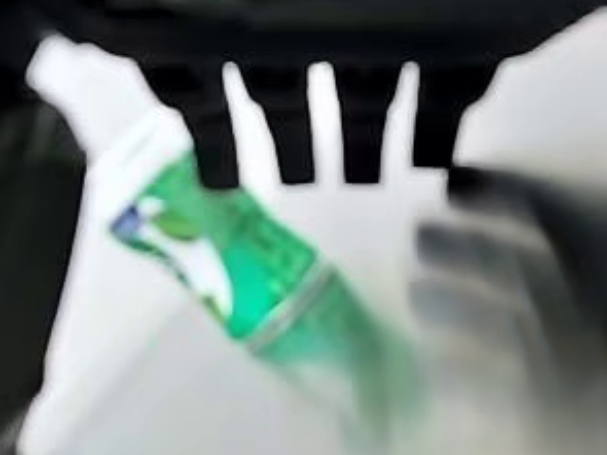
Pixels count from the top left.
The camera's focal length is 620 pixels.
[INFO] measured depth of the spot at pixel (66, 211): 77 mm
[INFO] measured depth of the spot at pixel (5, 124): 65 mm
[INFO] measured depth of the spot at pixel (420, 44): 73 mm
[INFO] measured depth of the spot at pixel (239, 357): 169 mm
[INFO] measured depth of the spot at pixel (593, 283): 119 mm
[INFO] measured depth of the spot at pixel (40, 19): 65 mm
